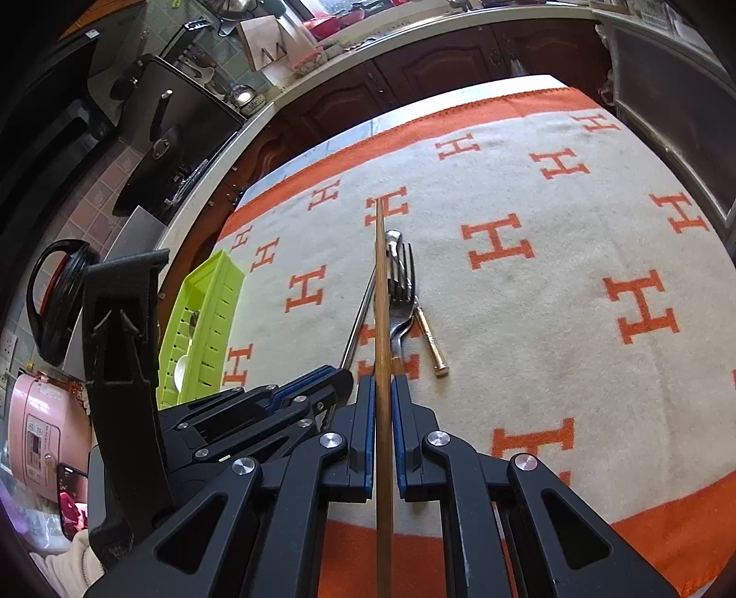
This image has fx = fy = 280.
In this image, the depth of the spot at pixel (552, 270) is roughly 160 millimetres.
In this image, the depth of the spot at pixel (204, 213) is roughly 500 millimetres.
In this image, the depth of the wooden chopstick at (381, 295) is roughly 151 millimetres.
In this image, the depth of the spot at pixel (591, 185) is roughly 167 millimetres.
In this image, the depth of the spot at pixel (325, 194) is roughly 340 millimetres.
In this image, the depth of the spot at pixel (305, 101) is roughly 702 millimetres.
